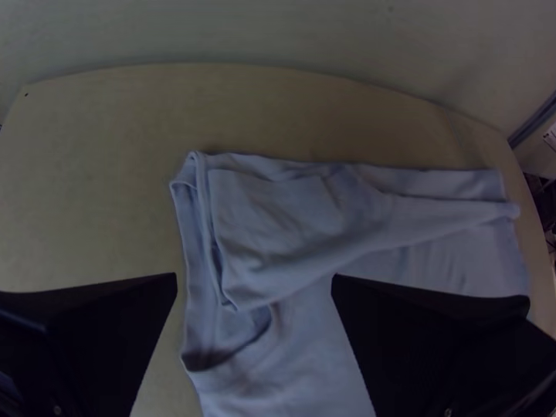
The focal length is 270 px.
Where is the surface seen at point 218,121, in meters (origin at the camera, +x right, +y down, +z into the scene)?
(-0.070, -0.104, 0.300)

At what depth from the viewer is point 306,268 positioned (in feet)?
0.772

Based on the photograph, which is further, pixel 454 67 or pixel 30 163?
pixel 454 67

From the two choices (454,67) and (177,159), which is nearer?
(177,159)

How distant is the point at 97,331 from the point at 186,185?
0.201 m

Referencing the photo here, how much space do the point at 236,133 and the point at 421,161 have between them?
0.288m

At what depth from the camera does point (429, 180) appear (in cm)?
34.6

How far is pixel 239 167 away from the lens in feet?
0.853

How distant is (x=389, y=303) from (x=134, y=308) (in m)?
0.074

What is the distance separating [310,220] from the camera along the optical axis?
25.9 centimetres

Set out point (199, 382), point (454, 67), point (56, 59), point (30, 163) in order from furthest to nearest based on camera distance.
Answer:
point (454, 67), point (56, 59), point (30, 163), point (199, 382)

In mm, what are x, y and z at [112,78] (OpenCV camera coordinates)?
(-228, -187, 290)

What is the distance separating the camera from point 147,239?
0.221 meters

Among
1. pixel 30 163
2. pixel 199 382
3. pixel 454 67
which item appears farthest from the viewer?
pixel 454 67

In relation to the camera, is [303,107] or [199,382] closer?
[199,382]

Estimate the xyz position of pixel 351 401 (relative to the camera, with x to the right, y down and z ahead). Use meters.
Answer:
(0.077, 0.189, 0.204)

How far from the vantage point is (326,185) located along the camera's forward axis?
277 millimetres

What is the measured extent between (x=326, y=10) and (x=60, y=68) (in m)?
0.420

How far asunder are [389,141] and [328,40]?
0.605 ft

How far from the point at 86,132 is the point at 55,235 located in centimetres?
13.0

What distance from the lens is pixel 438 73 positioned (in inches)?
16.67

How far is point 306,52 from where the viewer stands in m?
0.373

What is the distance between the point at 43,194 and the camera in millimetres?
203
